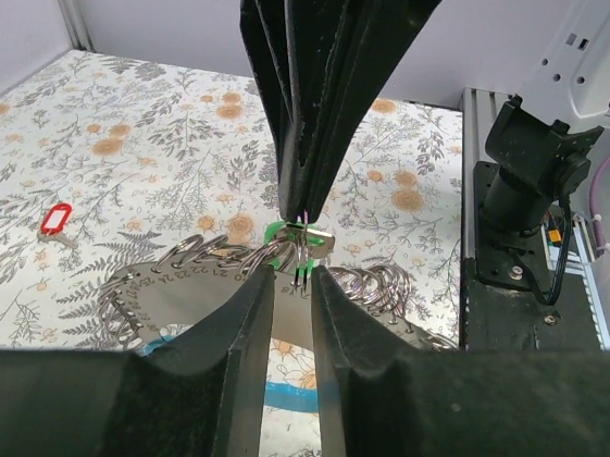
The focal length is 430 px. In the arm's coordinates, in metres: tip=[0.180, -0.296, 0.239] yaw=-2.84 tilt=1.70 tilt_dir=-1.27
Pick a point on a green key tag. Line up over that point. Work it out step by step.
Green key tag: pixel (274, 233)
Where the gripper would land: below the picture
Error right in the picture: about -0.006 m
Error up in the picture: about 0.013 m
Picture right, in the arm's axes = (cos(yaw), sin(yaw)) = (cos(-2.84), sin(-2.84)) = (-0.955, -0.297)
Picture up, in the arm's axes = (-sin(yaw), cos(yaw)) = (0.297, -0.955)
Move = error right * picture right + error up * picture up = -0.006 * (-0.955, -0.297) + 0.013 * (0.297, -0.955) = (0.010, -0.011) m
New position = tip + move = (0.180, -0.296) + (0.010, -0.011) = (0.190, -0.307) m
Length of the move = sqrt(0.010^2 + (-0.011)^2) = 0.015 m
Lined up before moving (within 0.02 m)? 0.015 < 0.02, so yes
